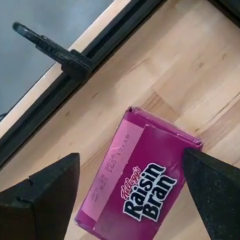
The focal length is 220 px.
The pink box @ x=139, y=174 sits 14 mm from the gripper's fingertips.
